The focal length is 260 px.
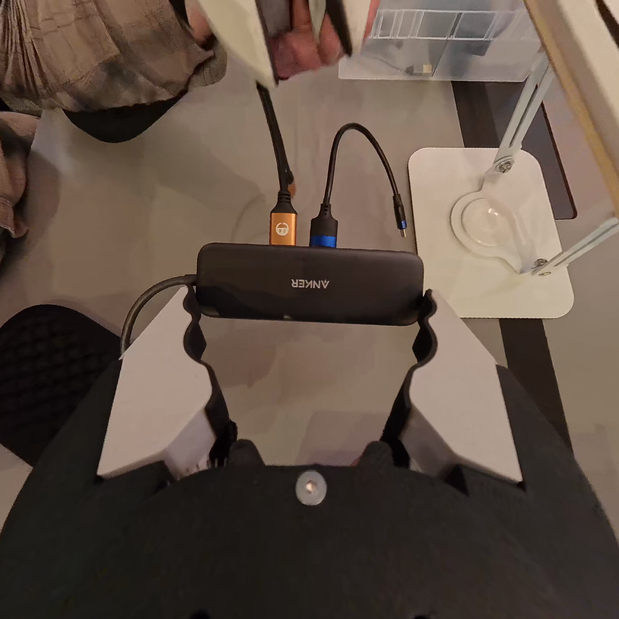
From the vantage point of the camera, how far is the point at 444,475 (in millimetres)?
62

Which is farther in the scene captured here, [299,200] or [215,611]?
[299,200]

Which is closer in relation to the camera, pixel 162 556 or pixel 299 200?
pixel 162 556

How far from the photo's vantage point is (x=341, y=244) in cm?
30.9

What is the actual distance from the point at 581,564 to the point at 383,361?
0.233 meters

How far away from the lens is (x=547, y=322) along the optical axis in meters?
0.285

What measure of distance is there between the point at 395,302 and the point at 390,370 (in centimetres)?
15.7

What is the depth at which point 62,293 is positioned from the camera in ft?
0.962

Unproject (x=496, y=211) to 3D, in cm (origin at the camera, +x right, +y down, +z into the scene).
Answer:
(22.0, -11.5, 30.6)

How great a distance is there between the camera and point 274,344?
279mm

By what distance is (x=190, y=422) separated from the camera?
6.4 cm

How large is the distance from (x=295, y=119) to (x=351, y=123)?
7.8 centimetres

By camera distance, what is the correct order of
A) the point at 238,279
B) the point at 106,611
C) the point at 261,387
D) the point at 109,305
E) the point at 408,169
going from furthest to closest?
the point at 408,169
the point at 109,305
the point at 261,387
the point at 238,279
the point at 106,611

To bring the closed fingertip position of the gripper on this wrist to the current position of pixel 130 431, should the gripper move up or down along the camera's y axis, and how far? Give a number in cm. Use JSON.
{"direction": "down", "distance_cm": 4.4}

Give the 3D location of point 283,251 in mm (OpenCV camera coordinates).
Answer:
(-13, -29, 133)

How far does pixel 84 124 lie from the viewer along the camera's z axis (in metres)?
0.336

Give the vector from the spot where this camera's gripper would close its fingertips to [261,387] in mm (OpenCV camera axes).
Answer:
(-50, 95, 115)

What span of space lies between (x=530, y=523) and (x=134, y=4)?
0.377 m

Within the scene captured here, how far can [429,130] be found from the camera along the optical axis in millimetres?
352

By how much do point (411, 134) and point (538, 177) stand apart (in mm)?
169

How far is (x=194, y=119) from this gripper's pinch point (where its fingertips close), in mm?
357

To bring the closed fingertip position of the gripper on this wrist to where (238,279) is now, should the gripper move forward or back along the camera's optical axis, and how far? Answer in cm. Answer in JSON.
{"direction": "back", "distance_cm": 1.8}

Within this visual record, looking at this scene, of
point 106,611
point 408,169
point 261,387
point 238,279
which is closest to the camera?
point 106,611

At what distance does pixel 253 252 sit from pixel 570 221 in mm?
400

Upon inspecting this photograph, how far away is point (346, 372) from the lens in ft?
0.891

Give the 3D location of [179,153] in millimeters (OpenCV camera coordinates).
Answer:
(-171, -205, 342)

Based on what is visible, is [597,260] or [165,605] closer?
[165,605]
